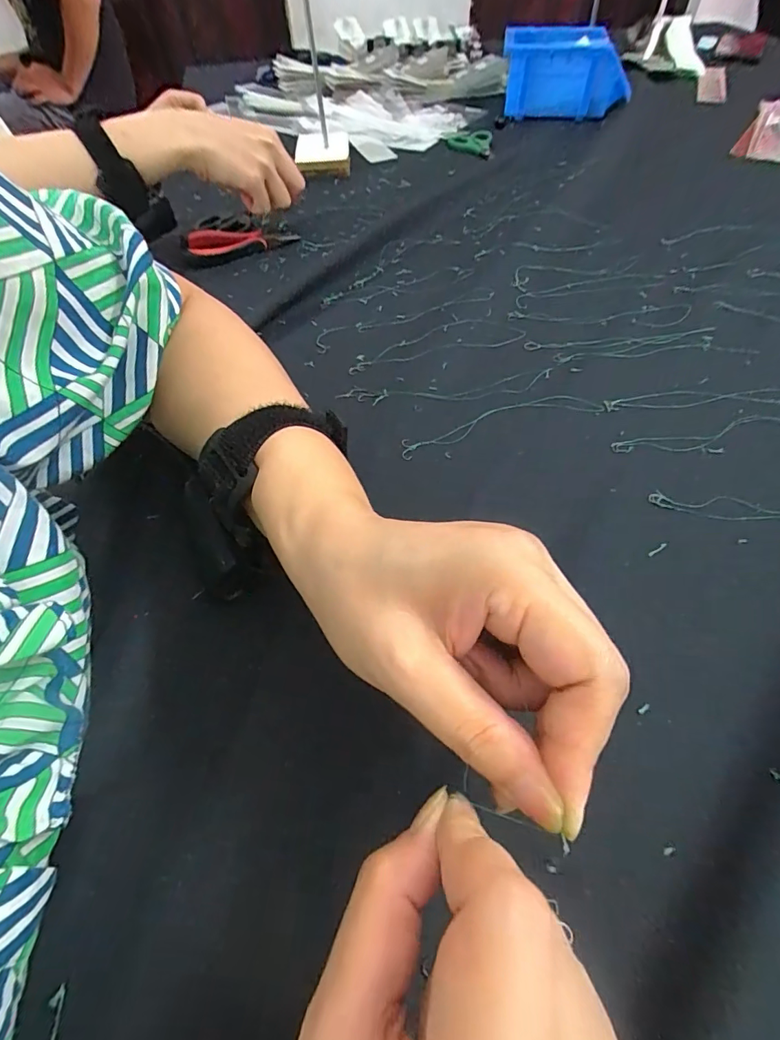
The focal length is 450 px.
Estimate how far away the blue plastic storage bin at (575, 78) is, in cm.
64.6
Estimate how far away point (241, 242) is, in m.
0.461
